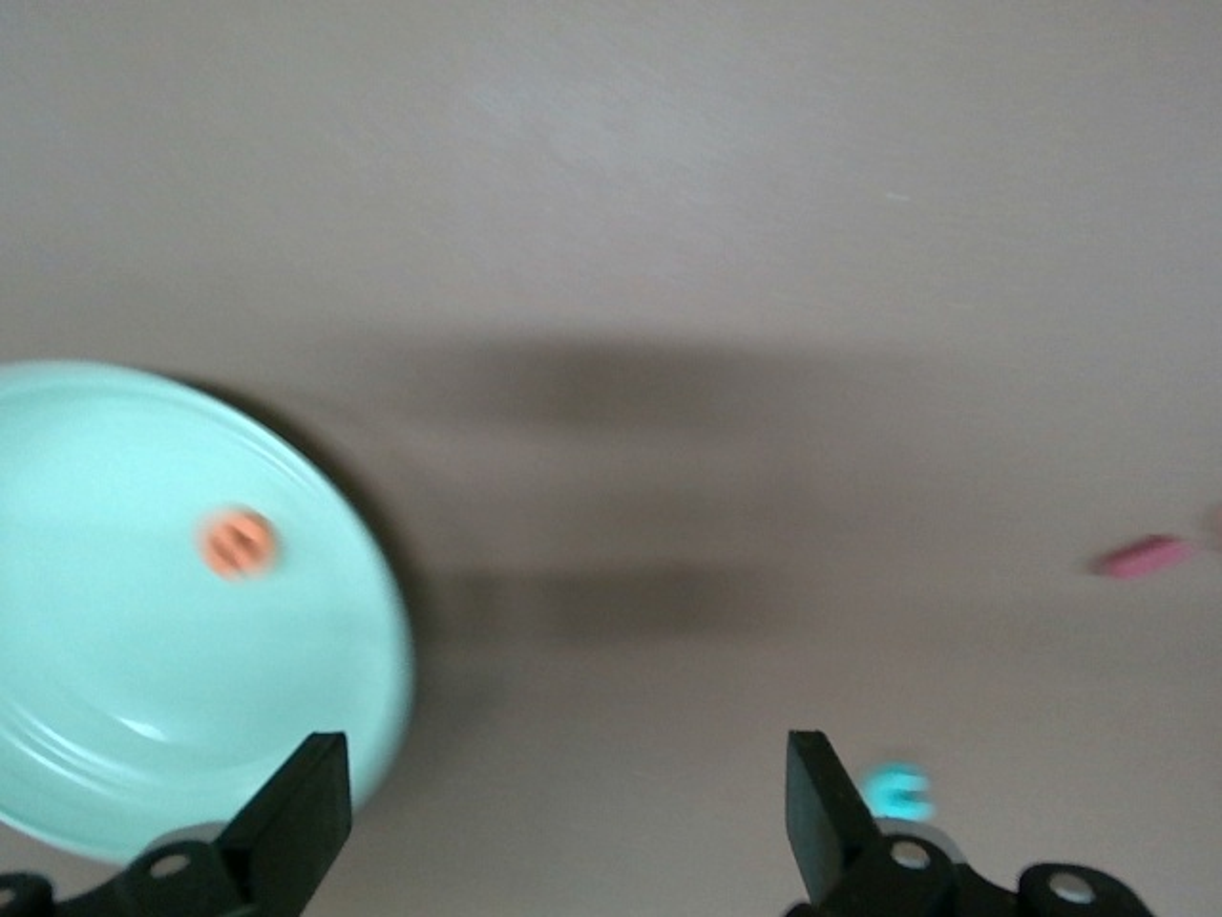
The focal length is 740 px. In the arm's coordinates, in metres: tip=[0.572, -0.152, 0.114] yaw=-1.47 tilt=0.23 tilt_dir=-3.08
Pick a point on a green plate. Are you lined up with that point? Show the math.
Green plate: pixel (115, 631)
Spot straight below the gripper: (591, 530)
Error right in the image ≈ -0.189 m
Error up in the image ≈ -0.036 m
Image right, in the arm's axes = (cos(yaw), sin(yaw)) = (cos(-1.47), sin(-1.47)) = (0.101, -0.995)
Image up, in the arm's axes = (-sin(yaw), cos(yaw)) = (0.995, 0.101)
Move = error right * image right + error up * image up = -0.189 * (0.101, -0.995) + (-0.036) * (0.995, 0.101) = (-0.055, 0.184) m
New position = tip + move = (0.572, -0.152) + (-0.055, 0.184) = (0.517, 0.032) m
Distance to move = sqrt((-0.055)^2 + 0.184^2) = 0.192 m
Lined up (within 0.02 m)? 0.192 >= 0.02, so no
